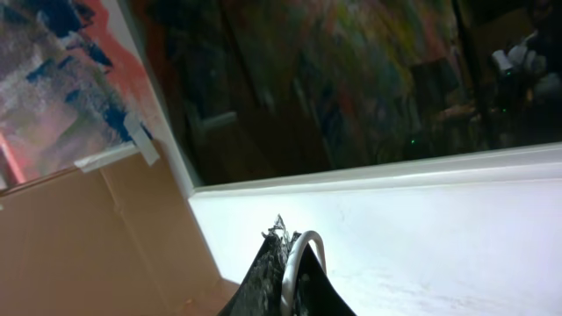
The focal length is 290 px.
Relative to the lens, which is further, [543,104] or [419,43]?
[419,43]

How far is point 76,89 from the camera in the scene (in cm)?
91.4

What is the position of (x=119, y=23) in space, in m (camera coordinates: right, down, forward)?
(-0.569, -0.479, 1.012)

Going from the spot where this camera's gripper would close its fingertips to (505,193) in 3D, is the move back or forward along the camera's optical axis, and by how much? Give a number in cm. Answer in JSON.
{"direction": "forward", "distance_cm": 26.7}

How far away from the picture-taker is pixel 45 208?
0.82 metres

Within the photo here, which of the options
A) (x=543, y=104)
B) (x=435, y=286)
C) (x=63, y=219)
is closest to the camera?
(x=435, y=286)

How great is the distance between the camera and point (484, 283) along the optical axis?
0.41 meters

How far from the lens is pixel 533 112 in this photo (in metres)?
1.29

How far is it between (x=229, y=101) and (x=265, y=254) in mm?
1233

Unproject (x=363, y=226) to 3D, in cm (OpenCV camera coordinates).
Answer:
(16.1, 13.3, 54.0)

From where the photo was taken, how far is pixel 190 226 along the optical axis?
1.08 m

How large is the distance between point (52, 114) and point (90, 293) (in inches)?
22.18

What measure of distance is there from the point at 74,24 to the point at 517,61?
1800 millimetres

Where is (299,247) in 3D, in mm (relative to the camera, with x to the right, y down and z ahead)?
(6, 26, 83)

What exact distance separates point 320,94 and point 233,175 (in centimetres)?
74.3

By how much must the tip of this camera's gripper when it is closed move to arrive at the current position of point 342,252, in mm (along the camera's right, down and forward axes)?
(136, 167, 506)

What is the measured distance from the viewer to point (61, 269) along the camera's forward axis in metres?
0.83

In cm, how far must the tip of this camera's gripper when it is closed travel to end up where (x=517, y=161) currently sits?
39.8

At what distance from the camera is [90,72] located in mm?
942

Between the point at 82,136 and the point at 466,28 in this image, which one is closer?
the point at 82,136

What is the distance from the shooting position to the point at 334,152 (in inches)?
64.99

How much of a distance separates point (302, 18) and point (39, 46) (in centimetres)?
123.8

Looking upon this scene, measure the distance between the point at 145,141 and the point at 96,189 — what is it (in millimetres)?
223

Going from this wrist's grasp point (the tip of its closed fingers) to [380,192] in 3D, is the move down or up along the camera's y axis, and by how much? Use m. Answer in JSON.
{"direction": "down", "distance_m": 0.027}

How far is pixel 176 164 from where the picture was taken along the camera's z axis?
1.08 m

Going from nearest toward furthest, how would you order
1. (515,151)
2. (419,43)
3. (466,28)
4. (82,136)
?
(515,151) → (82,136) → (466,28) → (419,43)

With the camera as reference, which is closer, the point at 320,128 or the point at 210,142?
the point at 210,142
